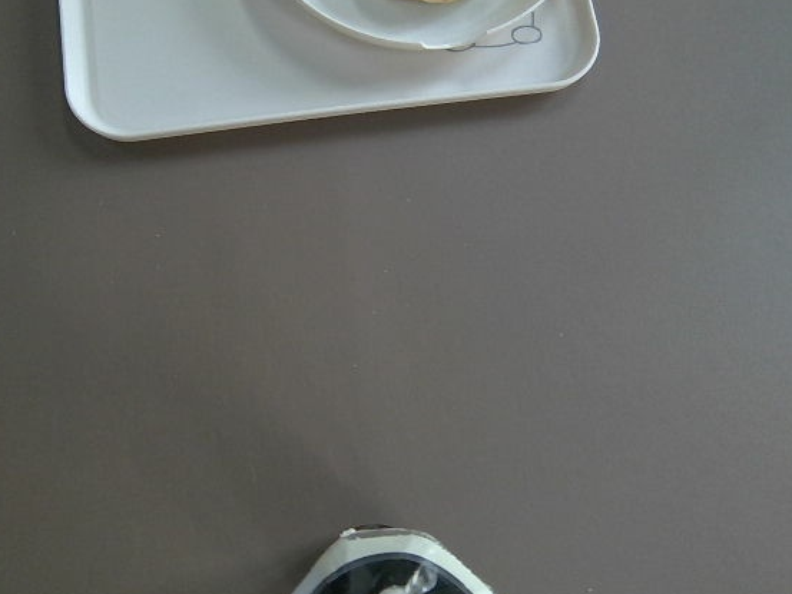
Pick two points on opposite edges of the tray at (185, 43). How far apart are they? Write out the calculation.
Real size ≈ 31.1 cm
Opposite edges: (63, 45), (597, 45)
Size in the image = 597 - 63 = 534 px
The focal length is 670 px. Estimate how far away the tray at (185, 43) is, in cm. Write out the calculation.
Distance = focal length * real size / size in the image = 670 * 31.1 / 534 = 39.0 cm
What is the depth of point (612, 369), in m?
0.365
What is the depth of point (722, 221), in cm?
38.4
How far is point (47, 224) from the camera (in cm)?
36.7
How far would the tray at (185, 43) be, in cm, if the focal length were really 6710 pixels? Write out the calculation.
Distance = focal length * real size / size in the image = 6710 * 31.1 / 534 = 390.8 cm
